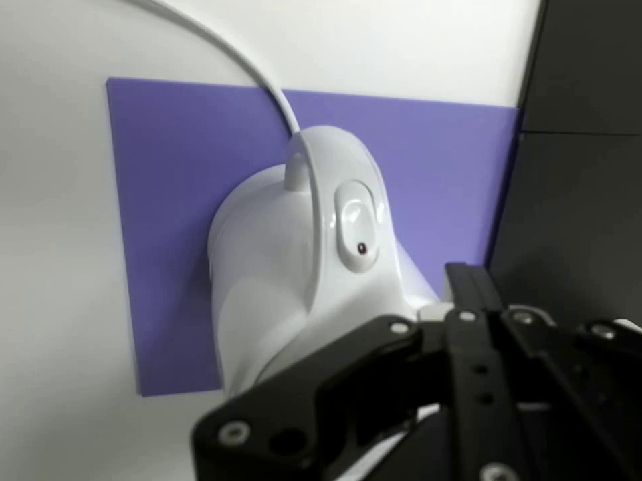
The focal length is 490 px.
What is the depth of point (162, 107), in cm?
32.1
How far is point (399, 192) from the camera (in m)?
0.396
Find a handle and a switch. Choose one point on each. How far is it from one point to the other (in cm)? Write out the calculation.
Handle: pixel (331, 161), depth ≈ 21.7 cm
Switch: pixel (354, 202), depth ≈ 20.6 cm
Difference across the image ≈ 2.2 cm
Depth difference = 21.7 − 20.6 = 1.1 cm
Distance = √(difference across the image² + depth difference²) = √(2.2² + 1.1²) = 2.5 cm
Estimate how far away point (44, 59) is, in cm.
29.1
